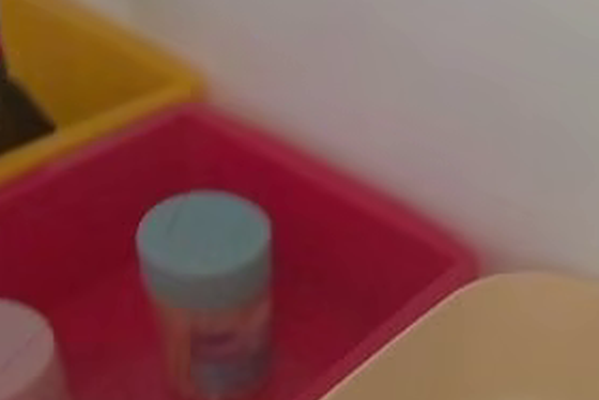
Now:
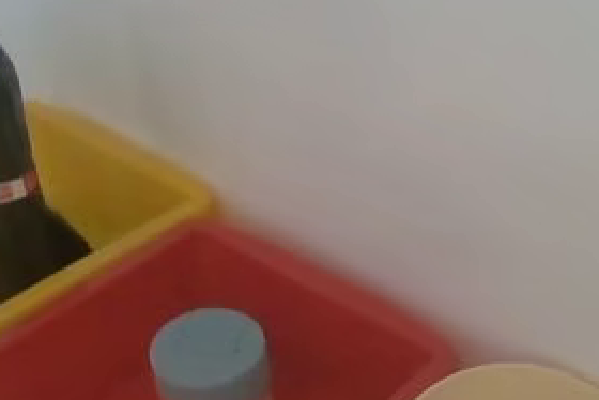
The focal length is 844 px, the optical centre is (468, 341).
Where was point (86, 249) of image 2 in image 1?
[54, 125]
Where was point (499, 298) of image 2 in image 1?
[529, 201]
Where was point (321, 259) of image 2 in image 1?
[323, 156]
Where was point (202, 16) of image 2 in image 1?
out of view
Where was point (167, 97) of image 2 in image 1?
out of view
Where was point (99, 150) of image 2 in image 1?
[71, 23]
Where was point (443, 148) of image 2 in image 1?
[483, 23]
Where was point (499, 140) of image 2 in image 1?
[552, 11]
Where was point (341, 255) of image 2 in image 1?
[347, 151]
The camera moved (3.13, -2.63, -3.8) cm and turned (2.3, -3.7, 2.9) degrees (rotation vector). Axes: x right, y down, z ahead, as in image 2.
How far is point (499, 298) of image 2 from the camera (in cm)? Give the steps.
Match in image 1: (529, 201)
Lens distortion: small
With the camera's turn undone = (529, 201) rotated by (-2.3, 3.7, -2.9) degrees = (577, 231)
Parallax in x = 577 - 499 = 78 px
Pixels from centre = 577 - 468 = 109 px
Depth = (focal length * move right - pixels from centre * move ahead) / parallax = (844 * 3.13 - 109 * (-3.8)) / 78 = (2641.72 - (-414.2)) / 78 = 3055.92 / 78 = 39.2 cm
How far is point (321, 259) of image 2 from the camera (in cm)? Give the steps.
Match in image 1: (323, 156)
Lens distortion: small
With the camera's turn undone = (323, 156) rotated by (-2.3, 3.7, -2.9) degrees = (371, 199)
Parallax in y = 199 - 259 = -60 px
Pixels from centre = 199 - 341 = -142 px
Depth = (focal length * move down - pixels from centre * move ahead) / parallax = (844 * (-2.63) - (-142) * (-3.8)) / (-60) = (-2219.72 - 539.6) / (-60) = -2759.32 / (-60) = 46.0 cm
